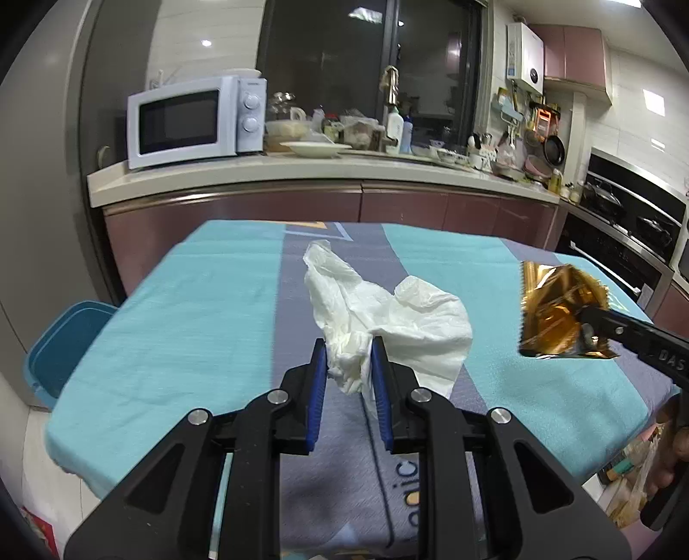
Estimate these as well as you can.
nearer of the spot at pixel 300,136 and the spot at pixel 122,318 ... spot at pixel 122,318
point-to-point distance the spot at pixel 300,136–the spot at pixel 299,378 (cm) ... 97
the spot at pixel 421,408 camera distance (cm) ... 7
the spot at pixel 299,378 distance from lens (cm) ... 9
Distance (the spot at pixel 402,82, the spot at pixel 122,318) (cm) ... 172
d(the spot at pixel 269,112, the spot at pixel 287,482) (cm) ... 117
distance camera to the spot at pixel 402,82 (cm) ... 126
